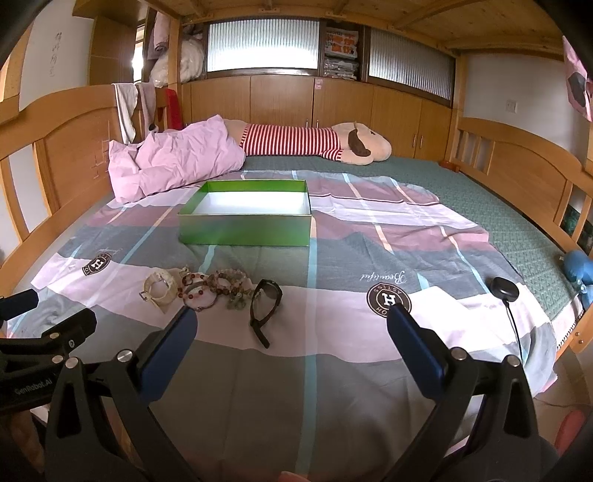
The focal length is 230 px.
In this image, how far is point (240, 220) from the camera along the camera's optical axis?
1.395 feet

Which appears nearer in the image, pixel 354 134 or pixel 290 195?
pixel 290 195

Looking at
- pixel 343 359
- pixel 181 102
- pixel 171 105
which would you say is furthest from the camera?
pixel 181 102

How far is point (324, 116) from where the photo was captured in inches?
49.37

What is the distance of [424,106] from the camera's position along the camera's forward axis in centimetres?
119.6

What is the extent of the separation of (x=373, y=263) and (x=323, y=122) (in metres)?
1.152

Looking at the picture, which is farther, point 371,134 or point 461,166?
point 461,166

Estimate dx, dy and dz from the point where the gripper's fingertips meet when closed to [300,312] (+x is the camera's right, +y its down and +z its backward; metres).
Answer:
(0.010, 0.068, -0.199)

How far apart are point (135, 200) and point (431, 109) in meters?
1.807

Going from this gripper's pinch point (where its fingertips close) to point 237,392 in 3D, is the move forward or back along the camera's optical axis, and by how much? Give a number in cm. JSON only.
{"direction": "forward", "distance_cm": 8.8}

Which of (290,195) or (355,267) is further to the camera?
(290,195)

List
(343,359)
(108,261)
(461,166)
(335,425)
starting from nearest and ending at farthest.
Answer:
(335,425), (343,359), (108,261), (461,166)

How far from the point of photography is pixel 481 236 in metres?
0.505

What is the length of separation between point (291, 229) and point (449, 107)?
169.8 cm

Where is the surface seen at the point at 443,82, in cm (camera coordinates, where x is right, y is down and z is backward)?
(111.1, -117.4, -109.7)

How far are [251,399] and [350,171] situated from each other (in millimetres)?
937

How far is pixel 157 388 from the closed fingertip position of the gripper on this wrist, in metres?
0.088

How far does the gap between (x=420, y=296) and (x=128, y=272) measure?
0.551 meters

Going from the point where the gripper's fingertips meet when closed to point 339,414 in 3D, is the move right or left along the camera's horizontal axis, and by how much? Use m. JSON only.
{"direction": "right", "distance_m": 0.051}

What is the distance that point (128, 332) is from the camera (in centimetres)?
26.0

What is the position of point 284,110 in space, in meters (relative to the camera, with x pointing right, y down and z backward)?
(-0.054, -0.793, -1.221)

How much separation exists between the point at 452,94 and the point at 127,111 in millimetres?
2020

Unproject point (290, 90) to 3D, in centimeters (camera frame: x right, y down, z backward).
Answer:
(-1.7, -90.3, -115.1)

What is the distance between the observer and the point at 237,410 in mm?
198

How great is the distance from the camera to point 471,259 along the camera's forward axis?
436mm

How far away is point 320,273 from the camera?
1.317 ft

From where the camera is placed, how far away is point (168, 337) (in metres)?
0.075
